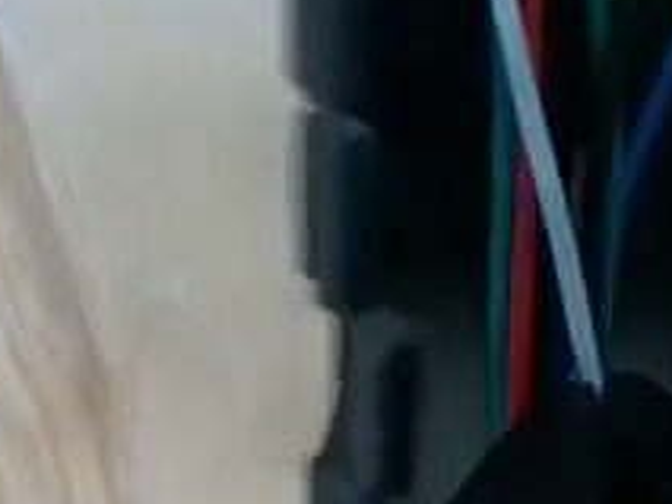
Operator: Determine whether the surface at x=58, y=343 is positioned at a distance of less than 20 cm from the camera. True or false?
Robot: true
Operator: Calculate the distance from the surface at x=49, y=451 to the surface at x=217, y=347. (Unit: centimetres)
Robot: around 2.8 cm
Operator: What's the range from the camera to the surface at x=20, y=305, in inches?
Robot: around 5.4 in
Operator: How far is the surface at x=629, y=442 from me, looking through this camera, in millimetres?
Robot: around 85 mm
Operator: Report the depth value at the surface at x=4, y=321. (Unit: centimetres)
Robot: around 13.7 cm
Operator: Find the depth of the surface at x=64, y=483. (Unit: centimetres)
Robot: around 14.4 cm
